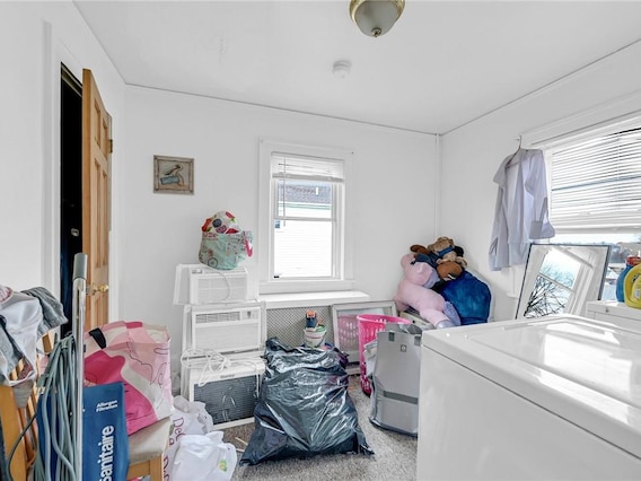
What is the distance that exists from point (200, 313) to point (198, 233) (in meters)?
0.78

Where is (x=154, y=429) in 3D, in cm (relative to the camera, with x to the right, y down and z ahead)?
(-67, 76, 122)

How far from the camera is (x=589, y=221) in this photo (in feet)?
6.88

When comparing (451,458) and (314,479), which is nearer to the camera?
(451,458)

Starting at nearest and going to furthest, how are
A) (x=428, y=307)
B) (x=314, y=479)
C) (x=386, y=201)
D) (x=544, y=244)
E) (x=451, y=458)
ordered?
(x=451, y=458), (x=314, y=479), (x=544, y=244), (x=428, y=307), (x=386, y=201)

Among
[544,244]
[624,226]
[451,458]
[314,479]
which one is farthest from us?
[544,244]

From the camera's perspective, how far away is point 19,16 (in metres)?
1.12

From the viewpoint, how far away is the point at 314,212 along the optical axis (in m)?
3.13

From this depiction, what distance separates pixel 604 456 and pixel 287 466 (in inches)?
65.9

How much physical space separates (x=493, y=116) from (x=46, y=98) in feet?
10.6

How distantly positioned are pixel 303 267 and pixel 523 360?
2.60 metres

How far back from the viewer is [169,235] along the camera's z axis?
260 centimetres

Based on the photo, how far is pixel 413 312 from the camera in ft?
9.97

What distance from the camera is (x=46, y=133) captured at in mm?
1288

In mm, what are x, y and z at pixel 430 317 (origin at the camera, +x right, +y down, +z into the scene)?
(988, 694, 2664)

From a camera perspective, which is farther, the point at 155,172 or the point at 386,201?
the point at 386,201

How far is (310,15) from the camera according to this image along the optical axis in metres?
1.63

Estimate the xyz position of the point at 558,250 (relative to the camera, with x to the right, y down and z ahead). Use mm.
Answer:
(1799, 74, 2234)

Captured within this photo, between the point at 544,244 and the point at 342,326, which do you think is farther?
the point at 342,326

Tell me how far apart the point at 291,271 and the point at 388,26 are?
220 centimetres

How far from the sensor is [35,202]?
1.23 metres

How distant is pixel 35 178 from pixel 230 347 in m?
1.58

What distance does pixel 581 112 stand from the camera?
2.08 meters
